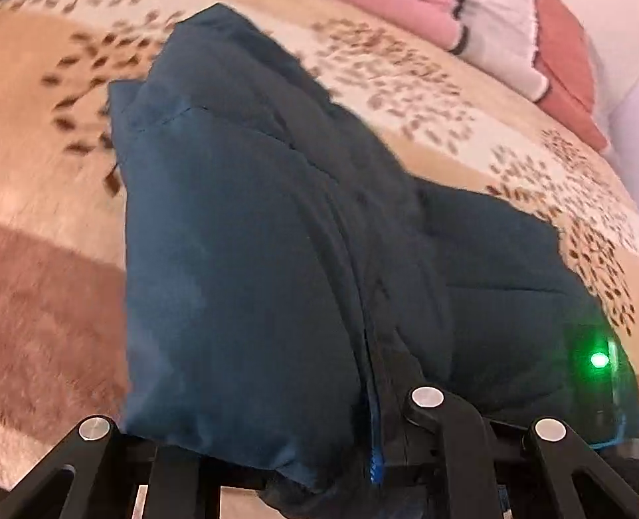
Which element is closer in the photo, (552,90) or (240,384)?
(240,384)

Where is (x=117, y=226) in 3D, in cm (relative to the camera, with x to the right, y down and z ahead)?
(-15.5, -2.2, 28.4)

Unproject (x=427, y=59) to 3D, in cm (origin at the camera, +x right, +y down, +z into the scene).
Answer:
(25.2, -45.9, 83.8)

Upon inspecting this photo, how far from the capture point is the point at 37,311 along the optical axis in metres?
0.223

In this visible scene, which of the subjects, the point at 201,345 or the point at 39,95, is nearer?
the point at 201,345

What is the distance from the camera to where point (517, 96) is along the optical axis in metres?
1.041

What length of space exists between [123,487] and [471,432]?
69 millimetres

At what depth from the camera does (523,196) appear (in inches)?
24.25

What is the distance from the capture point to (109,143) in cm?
32.4

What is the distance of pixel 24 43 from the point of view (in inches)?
13.51

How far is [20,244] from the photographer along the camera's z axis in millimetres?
238

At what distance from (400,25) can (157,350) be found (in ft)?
3.556

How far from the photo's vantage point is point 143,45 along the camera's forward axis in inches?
16.92

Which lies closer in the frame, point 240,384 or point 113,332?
point 240,384

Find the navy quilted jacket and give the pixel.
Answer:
[262, 223]

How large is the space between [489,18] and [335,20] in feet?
2.166

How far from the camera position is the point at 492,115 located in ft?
2.618

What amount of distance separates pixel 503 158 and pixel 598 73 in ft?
4.380
